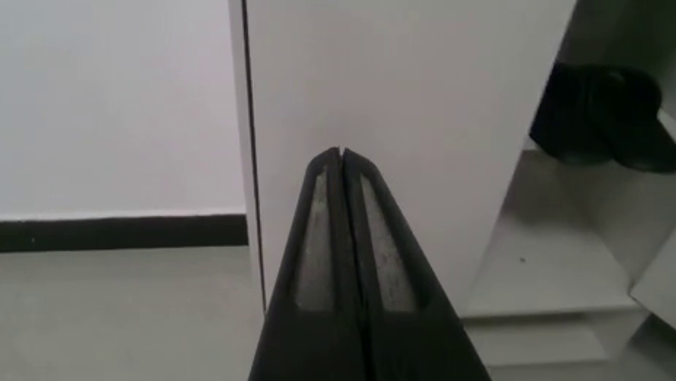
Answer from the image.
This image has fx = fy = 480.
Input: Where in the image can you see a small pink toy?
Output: Not in frame
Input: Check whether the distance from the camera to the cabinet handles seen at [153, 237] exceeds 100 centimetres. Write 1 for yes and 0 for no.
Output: Can't see any cabinet handles
